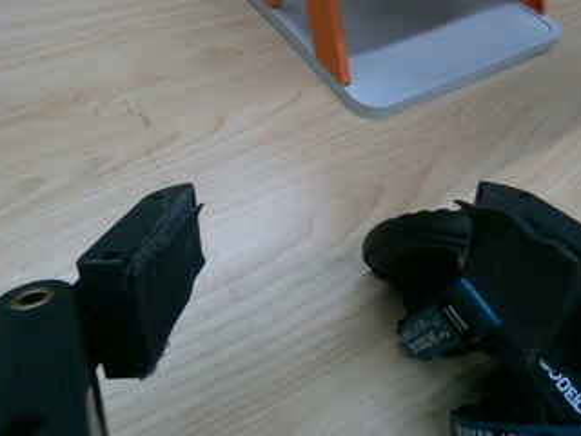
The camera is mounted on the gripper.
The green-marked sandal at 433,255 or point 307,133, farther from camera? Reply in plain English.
Point 307,133 is the farther one.

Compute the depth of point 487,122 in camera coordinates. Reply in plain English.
11.8 in from the camera.

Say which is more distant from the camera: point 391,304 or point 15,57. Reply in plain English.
point 15,57

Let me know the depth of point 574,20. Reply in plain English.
15.5 in from the camera.

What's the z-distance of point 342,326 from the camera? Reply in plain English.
That's 8.1 in.

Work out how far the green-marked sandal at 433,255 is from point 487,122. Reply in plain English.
Looks like 7.4 in.

